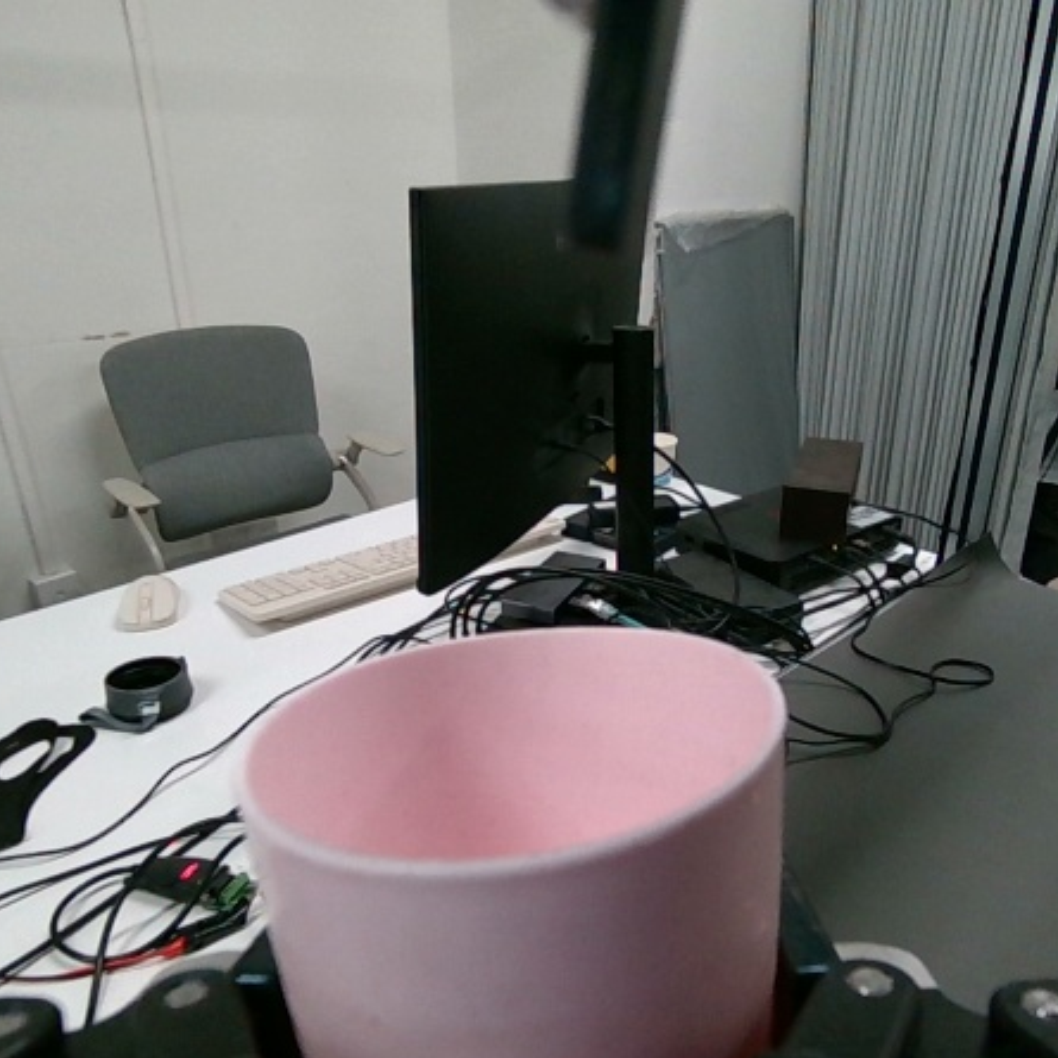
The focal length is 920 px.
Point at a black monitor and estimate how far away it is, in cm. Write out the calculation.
Position in the image: (521, 357)
Opposite edges: (528, 184), (537, 522)
Span in the image = sqrt((537 - 528)^2 + (522 - 184)^2) = 338 px
Real span: about 31.2 cm
Distance = focal length * real span / span in the image = 920 * 31.2 / 338 = 84.9 cm
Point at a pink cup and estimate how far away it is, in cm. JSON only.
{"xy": [517, 833], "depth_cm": 15.5}
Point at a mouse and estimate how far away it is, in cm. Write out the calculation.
Position in the image: (150, 600)
Opposite edges: (120, 603), (179, 603)
Span in the image = 179 - 120 = 59 px
Real span: about 6.8 cm
Distance = focal length * real span / span in the image = 920 * 6.8 / 59 = 106.0 cm
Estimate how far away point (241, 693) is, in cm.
91.0
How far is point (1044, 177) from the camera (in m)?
0.99
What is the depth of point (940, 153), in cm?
213.3
